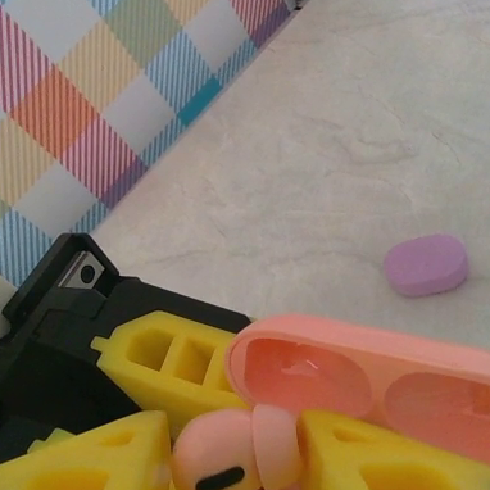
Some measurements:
- In a depth visualization where nearer surfaces are drawn brighter, which would appear brighter, the salmon earbud at (234, 456) or the lilac rounded pebble?
= the salmon earbud
- After img = np.fliplr(img), which side of the lilac rounded pebble is the salmon earbud at (234, 456) on, right or left?
= right
- Swiping on a touchscreen showing this image from the lilac rounded pebble straight over to the salmon earbud at (234, 456), would the swipe go left or right?
= left
- With two side-by-side cameras at this spot, which would have the smaller pixel offset between views: the lilac rounded pebble or the salmon earbud at (234, 456)?
= the lilac rounded pebble
